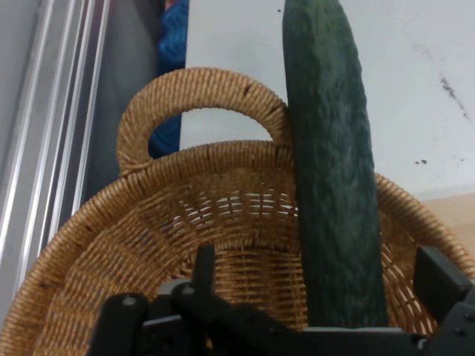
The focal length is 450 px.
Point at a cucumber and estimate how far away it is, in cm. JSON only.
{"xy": [331, 170], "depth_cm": 20.1}
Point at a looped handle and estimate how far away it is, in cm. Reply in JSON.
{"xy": [194, 84], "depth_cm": 23.1}
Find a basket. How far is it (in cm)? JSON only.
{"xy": [89, 259], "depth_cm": 28.3}
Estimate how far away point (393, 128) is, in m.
0.352
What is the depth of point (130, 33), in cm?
74.6
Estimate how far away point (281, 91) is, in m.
0.389
